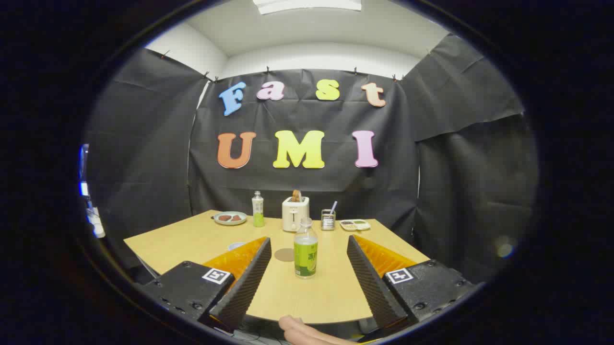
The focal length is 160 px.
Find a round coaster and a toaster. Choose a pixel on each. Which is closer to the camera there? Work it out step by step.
Round coaster: at (284, 254), depth ≈ 46.6 cm
Toaster: at (295, 213), depth ≈ 70.0 cm
Compare the depths: 46.6 < 70.0
Answer: round coaster
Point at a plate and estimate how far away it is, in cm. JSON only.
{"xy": [230, 218], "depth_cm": 78.9}
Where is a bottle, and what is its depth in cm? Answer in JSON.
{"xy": [305, 249], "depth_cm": 32.9}
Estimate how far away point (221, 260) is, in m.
0.085
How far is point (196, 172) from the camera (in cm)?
94.9
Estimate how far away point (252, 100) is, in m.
1.022
